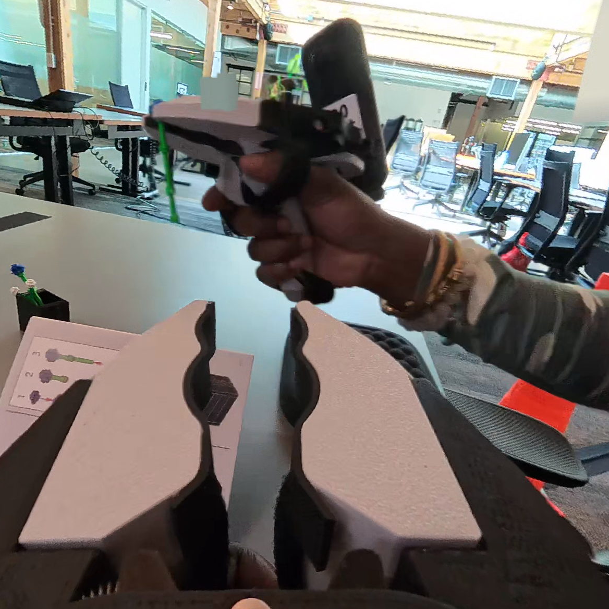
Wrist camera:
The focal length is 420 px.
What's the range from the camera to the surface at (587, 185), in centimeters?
433.0 centimeters
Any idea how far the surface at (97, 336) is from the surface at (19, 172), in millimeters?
5227 millimeters
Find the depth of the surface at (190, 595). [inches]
1.9 inches
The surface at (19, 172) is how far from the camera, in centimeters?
426.1 centimeters
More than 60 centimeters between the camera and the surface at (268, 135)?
no
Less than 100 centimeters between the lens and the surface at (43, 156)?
no
